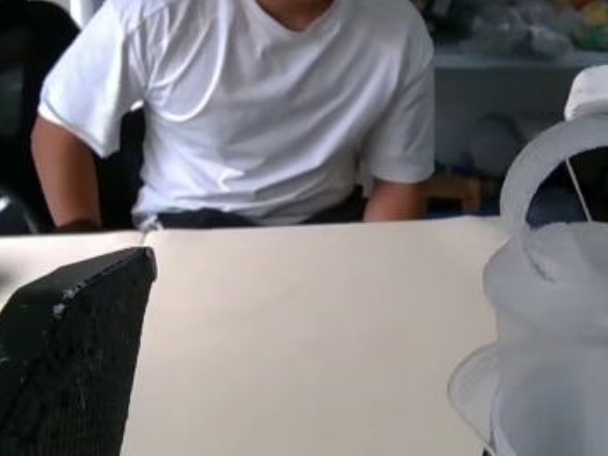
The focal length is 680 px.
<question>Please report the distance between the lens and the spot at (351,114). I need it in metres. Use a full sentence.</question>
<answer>The distance from the camera to the spot at (351,114) is 0.983 m.</answer>
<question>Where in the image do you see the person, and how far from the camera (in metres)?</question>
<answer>(273,69), 0.938 m</answer>
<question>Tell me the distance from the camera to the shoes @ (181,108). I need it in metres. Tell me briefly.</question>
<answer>I don't see any shoes in this image.</answer>
